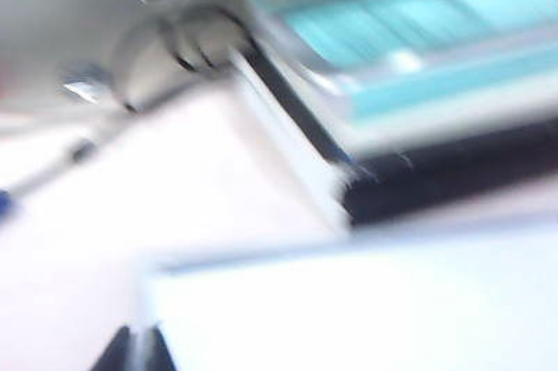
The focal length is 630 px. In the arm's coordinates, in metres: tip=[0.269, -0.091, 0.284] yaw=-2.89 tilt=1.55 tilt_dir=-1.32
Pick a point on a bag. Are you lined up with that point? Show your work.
Bag: at (398, 330)
Where the gripper would land if lowered vertically: below the picture
Offset right in the picture ≈ 0.113 m
Offset up in the picture ≈ 0.207 m
Picture right, in the arm's axes = (cos(yaw), sin(yaw)) = (cos(-2.89), sin(-2.89)) = (-0.969, -0.249)
Picture up, in the arm's axes = (-sin(yaw), cos(yaw)) = (0.249, -0.969)
Move = offset right · picture right + offset up · picture up = 0.113 · (-0.969, -0.249) + 0.207 · (0.249, -0.969) = (-0.058, -0.229) m
Target = tip + move = (0.269, -0.091) + (-0.058, -0.229) = (0.211, -0.320) m
Distance to move = √((-0.058)² + (-0.229)²) = 0.236 m
Lined up (within 0.02 m)? 0.236 ≥ 0.02, so no
